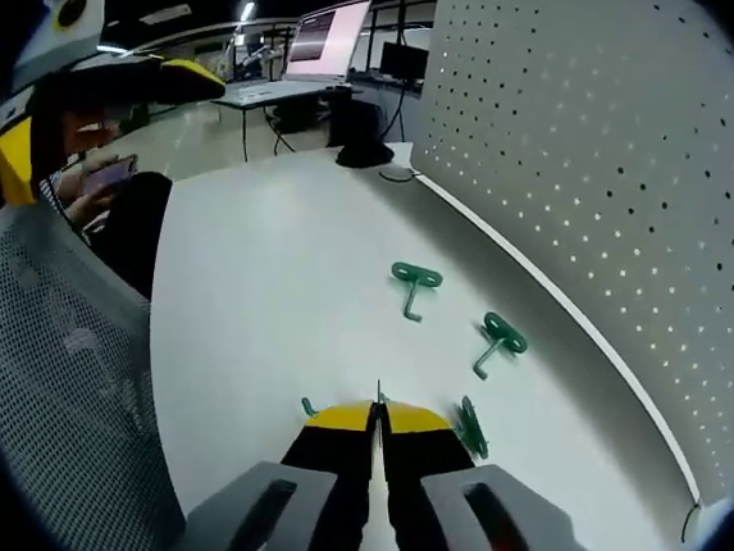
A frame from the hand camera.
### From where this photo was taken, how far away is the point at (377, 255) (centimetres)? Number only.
26.4

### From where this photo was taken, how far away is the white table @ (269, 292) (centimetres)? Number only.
21.9

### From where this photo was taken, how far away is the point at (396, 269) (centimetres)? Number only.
23.2

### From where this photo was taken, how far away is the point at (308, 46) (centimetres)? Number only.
55.0

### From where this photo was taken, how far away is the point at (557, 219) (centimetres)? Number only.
21.9

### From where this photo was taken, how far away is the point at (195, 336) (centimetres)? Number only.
17.9

